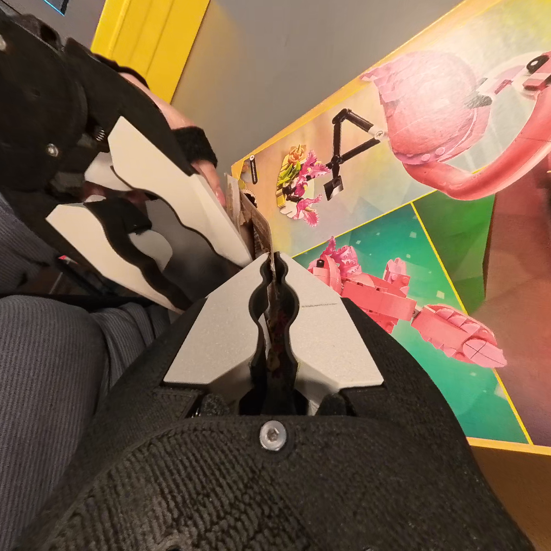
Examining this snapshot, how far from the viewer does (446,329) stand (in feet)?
0.322

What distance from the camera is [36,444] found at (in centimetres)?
20.9

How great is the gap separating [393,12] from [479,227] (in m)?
0.230

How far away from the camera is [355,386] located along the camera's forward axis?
0.064 meters

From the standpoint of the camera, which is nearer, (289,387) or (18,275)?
(289,387)

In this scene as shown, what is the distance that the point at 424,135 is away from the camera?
113 millimetres

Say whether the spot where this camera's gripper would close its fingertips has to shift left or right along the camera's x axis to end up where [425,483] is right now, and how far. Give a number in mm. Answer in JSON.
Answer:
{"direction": "right", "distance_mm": 28}

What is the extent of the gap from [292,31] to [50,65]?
283 mm

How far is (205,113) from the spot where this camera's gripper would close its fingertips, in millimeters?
332

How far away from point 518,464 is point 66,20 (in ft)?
10.340

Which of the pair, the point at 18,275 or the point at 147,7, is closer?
the point at 18,275

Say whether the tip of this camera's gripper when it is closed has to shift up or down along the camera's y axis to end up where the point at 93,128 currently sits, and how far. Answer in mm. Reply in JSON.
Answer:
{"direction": "up", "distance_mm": 62}

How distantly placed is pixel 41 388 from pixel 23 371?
23 millimetres

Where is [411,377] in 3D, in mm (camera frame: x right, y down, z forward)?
(39, 29, 66)

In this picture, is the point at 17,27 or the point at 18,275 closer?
the point at 17,27

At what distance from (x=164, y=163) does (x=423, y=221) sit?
0.132 meters

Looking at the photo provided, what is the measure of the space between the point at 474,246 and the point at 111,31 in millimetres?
752

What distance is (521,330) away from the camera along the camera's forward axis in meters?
0.084

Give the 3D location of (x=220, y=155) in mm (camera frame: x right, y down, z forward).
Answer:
(-75, -163, 315)

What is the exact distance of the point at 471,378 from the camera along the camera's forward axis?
0.296 ft

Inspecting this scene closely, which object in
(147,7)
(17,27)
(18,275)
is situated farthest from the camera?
(147,7)

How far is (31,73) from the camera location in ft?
0.341

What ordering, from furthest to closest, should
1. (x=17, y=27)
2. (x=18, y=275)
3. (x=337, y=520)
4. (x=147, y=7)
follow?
(x=147, y=7) > (x=18, y=275) > (x=17, y=27) > (x=337, y=520)

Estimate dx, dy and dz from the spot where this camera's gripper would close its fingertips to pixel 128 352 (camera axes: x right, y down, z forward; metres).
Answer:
(-0.199, 0.118, 0.159)

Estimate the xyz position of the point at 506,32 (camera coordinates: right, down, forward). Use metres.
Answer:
(0.099, -0.104, 0.099)

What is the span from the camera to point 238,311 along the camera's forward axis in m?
0.090

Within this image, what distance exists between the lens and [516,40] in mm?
96
